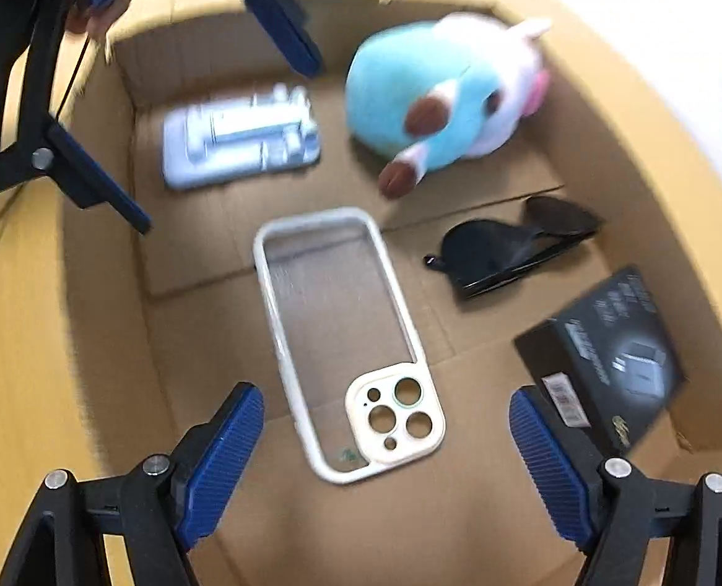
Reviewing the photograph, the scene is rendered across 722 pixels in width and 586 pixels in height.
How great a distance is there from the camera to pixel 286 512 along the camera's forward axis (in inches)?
6.68

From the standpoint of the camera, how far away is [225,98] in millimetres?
255

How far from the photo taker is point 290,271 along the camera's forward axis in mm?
217

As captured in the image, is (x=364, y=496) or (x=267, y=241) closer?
(x=364, y=496)

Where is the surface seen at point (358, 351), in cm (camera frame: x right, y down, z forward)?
(-0.2, 3.2, 20.7)

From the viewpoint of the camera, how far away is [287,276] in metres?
0.215

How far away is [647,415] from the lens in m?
0.173

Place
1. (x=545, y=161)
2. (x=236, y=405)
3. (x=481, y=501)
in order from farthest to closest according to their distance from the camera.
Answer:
(x=545, y=161)
(x=481, y=501)
(x=236, y=405)

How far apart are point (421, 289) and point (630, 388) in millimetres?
143

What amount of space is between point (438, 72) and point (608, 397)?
209mm

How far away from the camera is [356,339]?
0.688 feet

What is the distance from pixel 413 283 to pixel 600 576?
0.195 m

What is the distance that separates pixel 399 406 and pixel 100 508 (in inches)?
6.16

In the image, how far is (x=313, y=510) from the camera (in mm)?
172

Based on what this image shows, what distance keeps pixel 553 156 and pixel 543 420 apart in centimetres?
28.2

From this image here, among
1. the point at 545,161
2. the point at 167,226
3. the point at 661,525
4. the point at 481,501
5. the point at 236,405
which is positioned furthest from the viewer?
the point at 545,161

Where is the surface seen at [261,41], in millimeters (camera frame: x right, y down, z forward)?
(-81, -196, 244)

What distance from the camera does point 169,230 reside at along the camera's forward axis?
21.3cm

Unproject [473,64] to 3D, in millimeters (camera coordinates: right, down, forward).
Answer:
(63, -132, 185)

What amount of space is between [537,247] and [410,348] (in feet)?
0.358

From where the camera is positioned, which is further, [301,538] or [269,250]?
[269,250]

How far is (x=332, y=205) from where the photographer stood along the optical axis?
238 mm
